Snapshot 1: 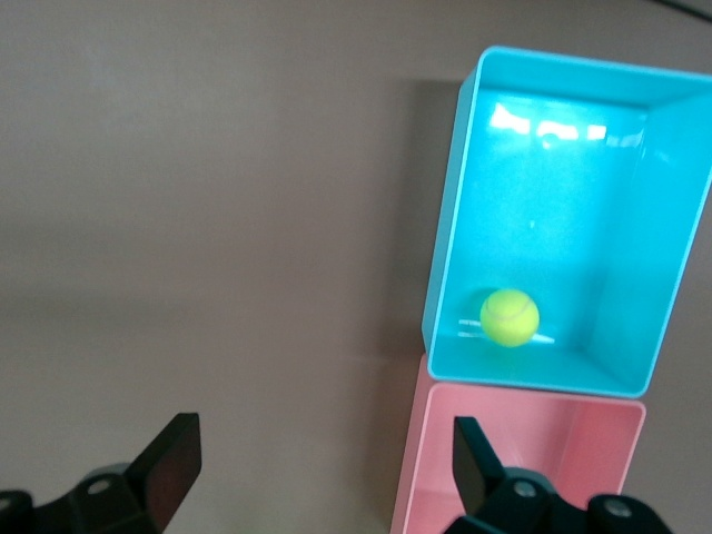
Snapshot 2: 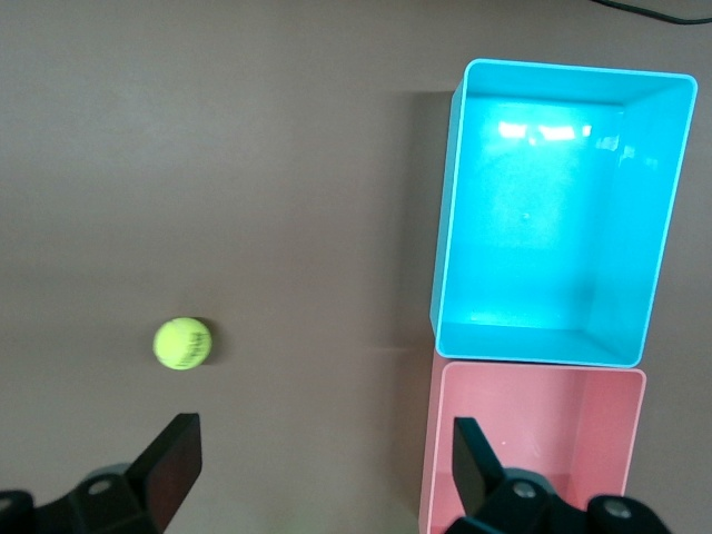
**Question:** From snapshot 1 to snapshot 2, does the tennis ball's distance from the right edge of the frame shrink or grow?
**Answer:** Grow

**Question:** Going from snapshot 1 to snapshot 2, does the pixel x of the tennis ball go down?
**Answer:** Yes

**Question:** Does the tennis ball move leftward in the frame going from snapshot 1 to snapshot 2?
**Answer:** Yes

